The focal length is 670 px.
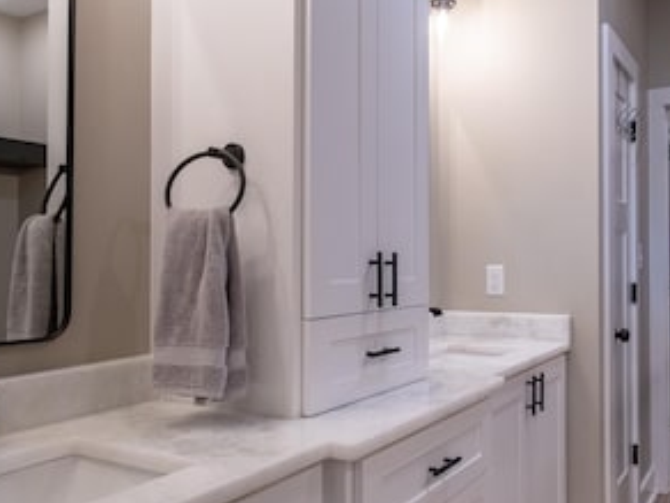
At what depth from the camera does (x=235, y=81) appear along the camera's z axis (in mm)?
1488

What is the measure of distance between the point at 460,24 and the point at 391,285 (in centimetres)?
157

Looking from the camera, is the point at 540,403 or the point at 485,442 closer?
the point at 485,442

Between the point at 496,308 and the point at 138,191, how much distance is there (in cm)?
159

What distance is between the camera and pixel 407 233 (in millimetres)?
1748

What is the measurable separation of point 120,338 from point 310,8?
2.73 ft

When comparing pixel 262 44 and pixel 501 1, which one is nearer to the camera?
pixel 262 44

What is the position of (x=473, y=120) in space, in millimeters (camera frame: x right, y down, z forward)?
(588, -545, 2727)

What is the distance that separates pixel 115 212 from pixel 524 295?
65.1 inches

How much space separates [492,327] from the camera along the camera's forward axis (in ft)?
8.68

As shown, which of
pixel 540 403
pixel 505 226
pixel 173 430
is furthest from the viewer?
pixel 505 226

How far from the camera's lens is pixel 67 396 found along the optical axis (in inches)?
55.5

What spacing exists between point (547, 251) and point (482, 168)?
17.2 inches

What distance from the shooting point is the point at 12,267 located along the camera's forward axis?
1.35 meters

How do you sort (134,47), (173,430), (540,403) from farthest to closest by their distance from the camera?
(540,403), (134,47), (173,430)

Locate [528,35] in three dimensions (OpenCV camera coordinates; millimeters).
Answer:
(782, -862, 2585)

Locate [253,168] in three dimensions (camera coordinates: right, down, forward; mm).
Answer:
(-166, -176, 1448)

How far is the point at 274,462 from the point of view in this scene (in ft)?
3.54

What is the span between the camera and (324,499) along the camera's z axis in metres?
1.21

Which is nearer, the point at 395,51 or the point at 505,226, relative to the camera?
the point at 395,51

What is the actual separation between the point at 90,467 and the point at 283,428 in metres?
0.34

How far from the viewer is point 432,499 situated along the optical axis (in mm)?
1424

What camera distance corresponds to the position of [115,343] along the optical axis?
154 cm
